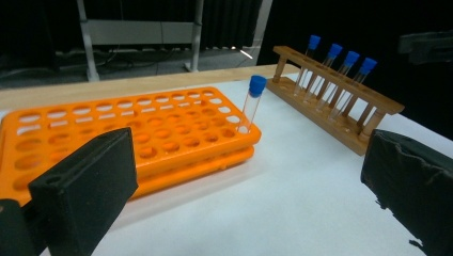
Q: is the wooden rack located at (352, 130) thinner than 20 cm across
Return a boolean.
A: true
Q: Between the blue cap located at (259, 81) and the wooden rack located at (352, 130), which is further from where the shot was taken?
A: the wooden rack
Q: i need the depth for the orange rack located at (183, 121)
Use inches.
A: 10.6 in
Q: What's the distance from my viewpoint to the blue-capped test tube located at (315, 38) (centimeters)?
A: 39.5 cm
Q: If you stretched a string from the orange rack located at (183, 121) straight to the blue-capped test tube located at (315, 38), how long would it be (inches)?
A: 11.0 in
